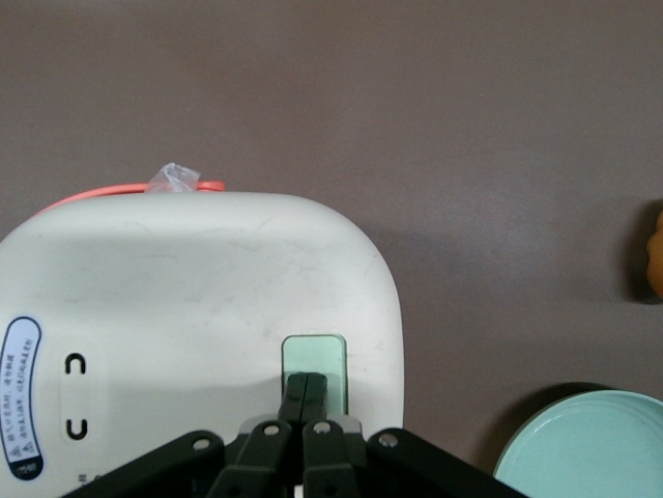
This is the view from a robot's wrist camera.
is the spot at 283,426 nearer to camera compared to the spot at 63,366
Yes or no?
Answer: Yes.
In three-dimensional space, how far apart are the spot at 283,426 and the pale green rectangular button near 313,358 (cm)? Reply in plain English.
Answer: Approximately 4.8 cm.
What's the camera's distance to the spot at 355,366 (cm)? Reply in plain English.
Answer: Its depth is about 16.2 cm.
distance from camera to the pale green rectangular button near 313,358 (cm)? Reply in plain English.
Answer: About 15.9 cm from the camera.
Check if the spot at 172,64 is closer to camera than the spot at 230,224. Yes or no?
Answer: No.
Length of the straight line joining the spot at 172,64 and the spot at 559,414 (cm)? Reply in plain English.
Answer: Best guess: 44.2 cm.
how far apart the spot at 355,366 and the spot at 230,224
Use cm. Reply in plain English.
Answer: roughly 7.7 cm
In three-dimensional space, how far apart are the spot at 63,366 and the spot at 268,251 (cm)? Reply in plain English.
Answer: It's about 9.2 cm.
